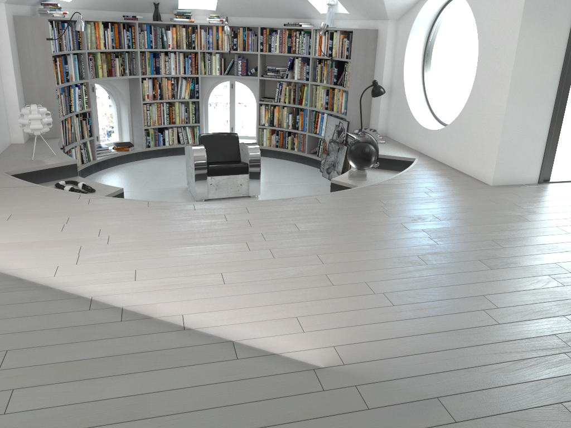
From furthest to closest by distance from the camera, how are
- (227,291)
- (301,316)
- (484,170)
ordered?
(484,170) > (227,291) > (301,316)

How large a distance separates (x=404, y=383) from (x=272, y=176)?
17.4 feet

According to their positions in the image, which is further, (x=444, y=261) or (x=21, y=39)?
(x=21, y=39)

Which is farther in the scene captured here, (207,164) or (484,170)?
(207,164)

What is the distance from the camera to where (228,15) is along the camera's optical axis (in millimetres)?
7840

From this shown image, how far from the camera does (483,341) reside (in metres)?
2.28

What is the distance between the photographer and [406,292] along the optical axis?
8.82 feet

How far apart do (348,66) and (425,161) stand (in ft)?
6.52

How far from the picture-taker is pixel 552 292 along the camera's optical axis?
2.74 metres

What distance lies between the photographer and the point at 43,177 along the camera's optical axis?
15.7 ft

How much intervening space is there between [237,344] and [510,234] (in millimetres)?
2281

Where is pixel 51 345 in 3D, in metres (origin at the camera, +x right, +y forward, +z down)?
(-1.01, 2.14, 0.63)

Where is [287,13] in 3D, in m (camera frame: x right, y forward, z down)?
(0.03, 7.56, -2.85)

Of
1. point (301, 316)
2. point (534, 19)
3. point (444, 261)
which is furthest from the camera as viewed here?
point (534, 19)

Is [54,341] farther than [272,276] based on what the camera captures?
No

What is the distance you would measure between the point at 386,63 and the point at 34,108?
163 inches

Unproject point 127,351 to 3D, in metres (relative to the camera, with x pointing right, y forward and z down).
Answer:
(-0.68, 2.12, 0.65)

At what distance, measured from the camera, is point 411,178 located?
4806 mm

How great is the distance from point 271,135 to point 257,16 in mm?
1878

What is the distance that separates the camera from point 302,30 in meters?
7.50

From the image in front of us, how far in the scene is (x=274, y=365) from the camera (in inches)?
81.2

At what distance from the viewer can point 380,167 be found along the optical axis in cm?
573

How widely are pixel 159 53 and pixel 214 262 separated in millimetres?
5473
